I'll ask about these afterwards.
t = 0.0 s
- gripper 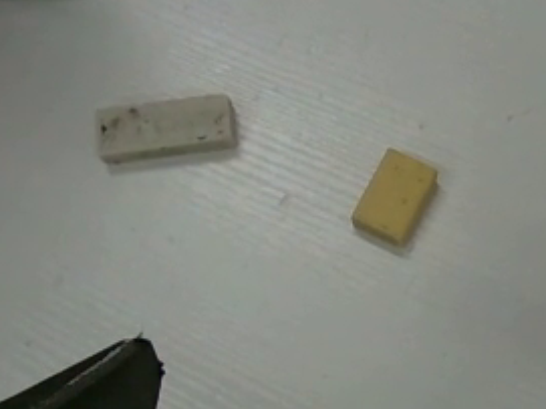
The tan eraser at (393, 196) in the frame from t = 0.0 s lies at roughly 11.9 inches from the camera.
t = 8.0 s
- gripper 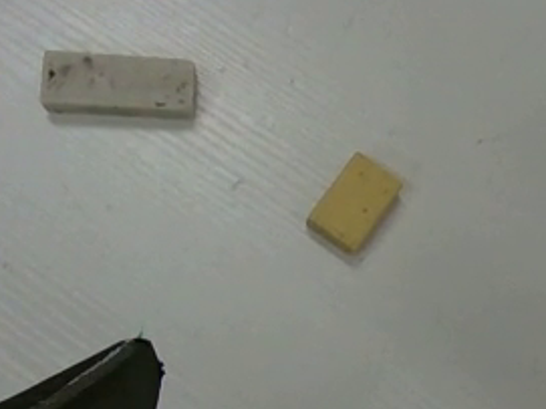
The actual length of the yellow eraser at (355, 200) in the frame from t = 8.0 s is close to 1.3 inches.
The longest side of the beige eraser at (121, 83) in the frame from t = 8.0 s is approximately 2.1 inches.
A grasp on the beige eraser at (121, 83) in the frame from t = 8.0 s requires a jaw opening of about 0.9 inches.
